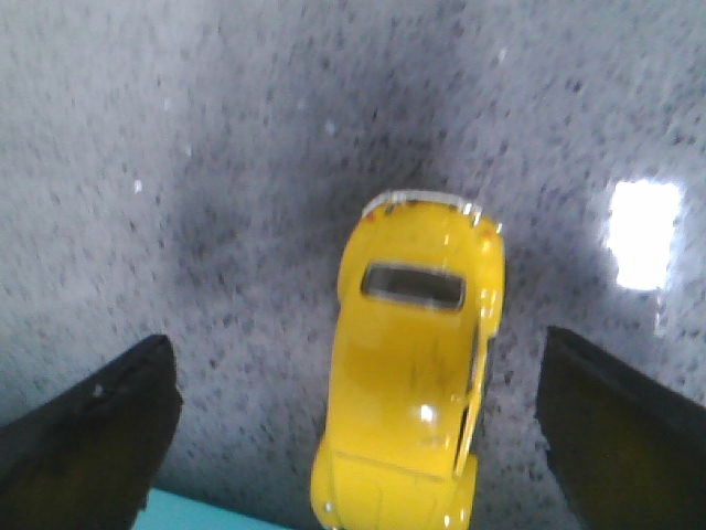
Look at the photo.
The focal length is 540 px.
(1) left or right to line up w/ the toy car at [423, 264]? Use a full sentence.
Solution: The lateral correction needed for the toy car at [423, 264] is to the right.
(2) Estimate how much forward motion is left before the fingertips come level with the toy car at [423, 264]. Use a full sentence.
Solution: For the fingertips to be even with the toy car at [423, 264], the arm must advance 16 millimeters.
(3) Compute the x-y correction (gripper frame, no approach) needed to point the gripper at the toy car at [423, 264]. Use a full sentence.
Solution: The sideways and vertical offset from the gripper's axis to the toy car at [423, 264] is 16 millimeters right and 24 millimeters up.
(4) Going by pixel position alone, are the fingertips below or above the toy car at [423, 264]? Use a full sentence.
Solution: In the shot, the fingertips are below the toy car at [423, 264].
